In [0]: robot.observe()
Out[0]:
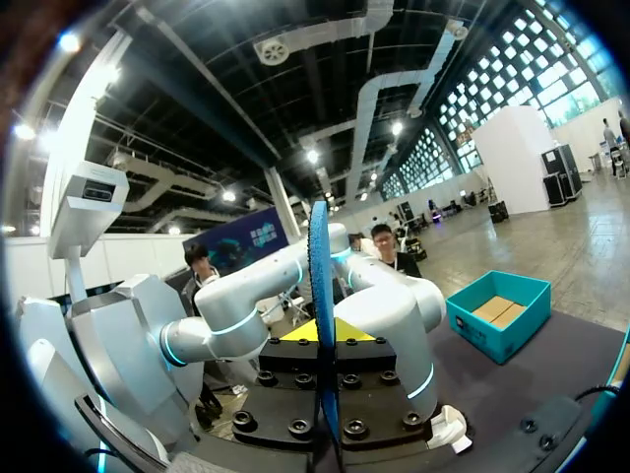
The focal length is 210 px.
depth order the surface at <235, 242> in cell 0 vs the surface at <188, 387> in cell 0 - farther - The surface at <235, 242> in cell 0
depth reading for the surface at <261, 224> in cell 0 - 1.9 m
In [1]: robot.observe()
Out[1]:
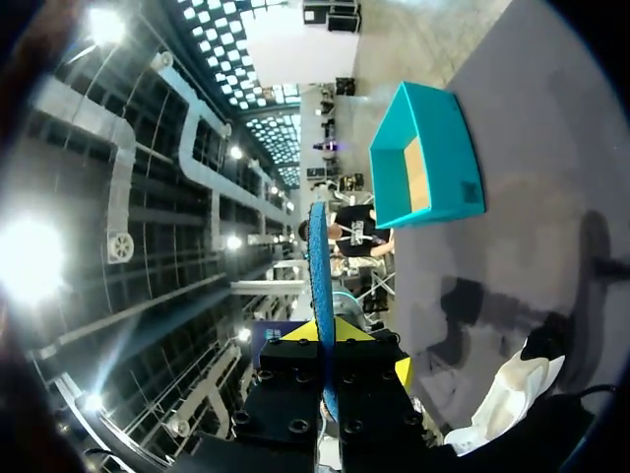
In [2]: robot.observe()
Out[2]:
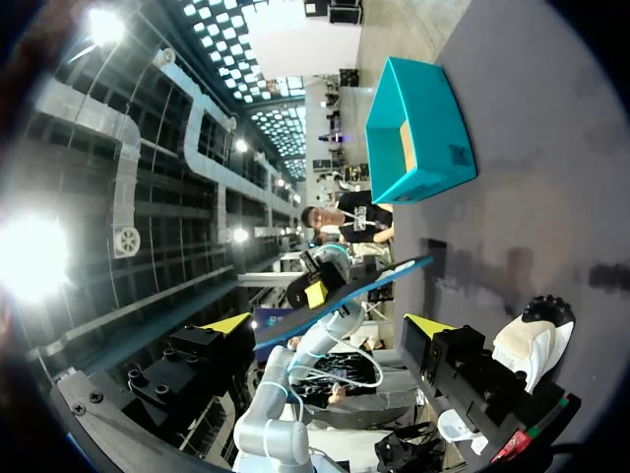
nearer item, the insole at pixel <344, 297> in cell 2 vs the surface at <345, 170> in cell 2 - The insole at pixel <344, 297> in cell 2
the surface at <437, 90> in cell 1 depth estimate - 0.3 m
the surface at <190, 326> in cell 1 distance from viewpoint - 4.1 m
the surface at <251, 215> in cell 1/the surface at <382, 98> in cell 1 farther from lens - The surface at <251, 215> in cell 1
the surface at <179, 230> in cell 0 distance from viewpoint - 5.7 m
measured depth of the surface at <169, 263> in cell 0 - 2.6 m
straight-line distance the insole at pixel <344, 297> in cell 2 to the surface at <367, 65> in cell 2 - 4.8 m
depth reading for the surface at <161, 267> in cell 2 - 3.9 m
